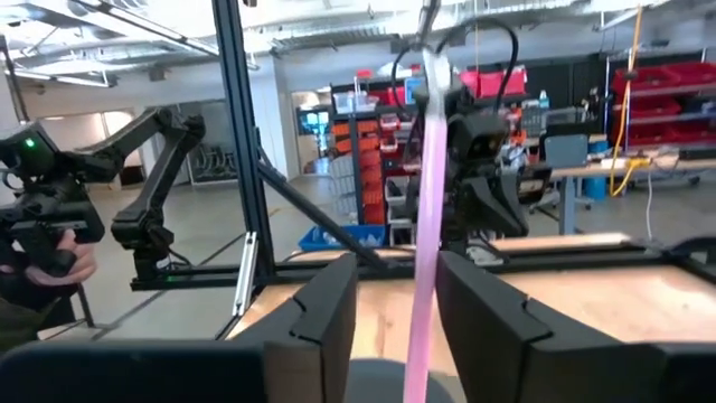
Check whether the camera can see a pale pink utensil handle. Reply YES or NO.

YES.

